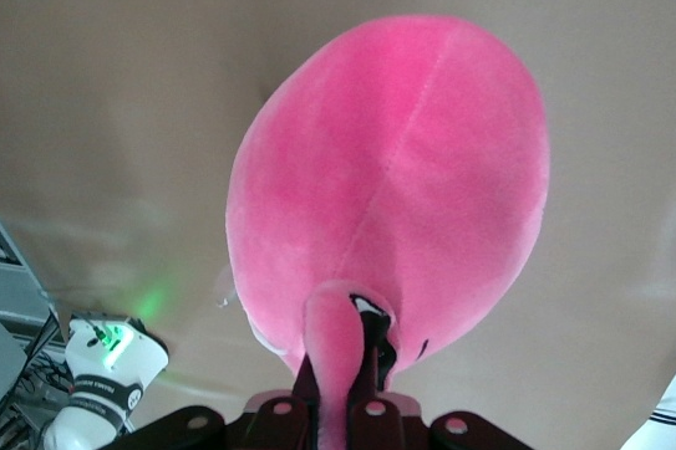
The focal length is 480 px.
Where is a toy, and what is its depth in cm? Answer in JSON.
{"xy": [392, 194], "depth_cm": 17.2}
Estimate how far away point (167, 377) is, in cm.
114.0
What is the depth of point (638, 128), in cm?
52.6
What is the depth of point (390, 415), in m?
0.12
